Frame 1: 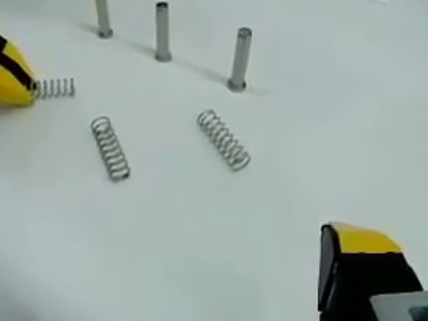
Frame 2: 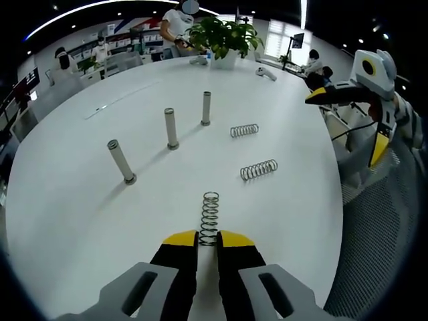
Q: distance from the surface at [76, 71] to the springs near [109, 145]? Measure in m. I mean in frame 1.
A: 0.100 m
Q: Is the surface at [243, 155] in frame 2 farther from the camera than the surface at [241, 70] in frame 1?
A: no
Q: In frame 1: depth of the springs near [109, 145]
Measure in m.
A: 0.237 m
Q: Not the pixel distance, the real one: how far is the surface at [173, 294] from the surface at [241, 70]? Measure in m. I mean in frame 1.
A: 0.183 m
